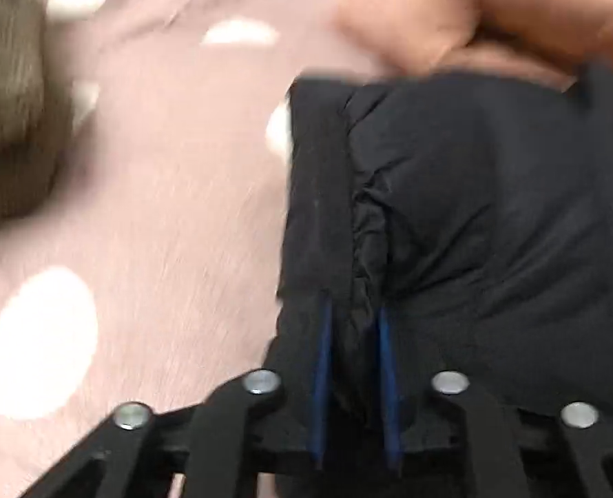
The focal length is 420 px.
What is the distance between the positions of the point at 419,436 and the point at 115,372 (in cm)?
12.4

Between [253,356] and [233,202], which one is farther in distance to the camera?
[233,202]

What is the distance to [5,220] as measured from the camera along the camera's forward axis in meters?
0.188

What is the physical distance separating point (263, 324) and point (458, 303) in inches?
2.99

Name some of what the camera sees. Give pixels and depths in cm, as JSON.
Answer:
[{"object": "pink spotted bedspread", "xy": [131, 224], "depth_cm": 19.0}, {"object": "black puffer jacket", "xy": [594, 251], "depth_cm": 12.6}, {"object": "peach jacket", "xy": [496, 12], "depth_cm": 21.6}]

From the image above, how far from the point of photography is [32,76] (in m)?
0.170

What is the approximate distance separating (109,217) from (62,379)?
0.269 feet

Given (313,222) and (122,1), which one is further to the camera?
(122,1)

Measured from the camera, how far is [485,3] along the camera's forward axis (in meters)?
0.209

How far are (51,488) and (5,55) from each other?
0.208 meters

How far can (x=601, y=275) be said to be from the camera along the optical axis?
0.410ft

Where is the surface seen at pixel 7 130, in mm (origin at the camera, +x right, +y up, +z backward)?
(-140, 48, -154)

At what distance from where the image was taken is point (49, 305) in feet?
0.539

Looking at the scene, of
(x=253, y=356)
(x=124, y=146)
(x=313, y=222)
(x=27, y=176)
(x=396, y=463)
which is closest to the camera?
(x=396, y=463)

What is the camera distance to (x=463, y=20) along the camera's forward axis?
21.1 centimetres

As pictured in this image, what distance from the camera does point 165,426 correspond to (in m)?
0.077

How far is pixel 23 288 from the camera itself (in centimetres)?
16.9

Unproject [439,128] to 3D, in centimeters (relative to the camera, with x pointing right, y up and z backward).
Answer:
(4.8, 4.3, -14.3)
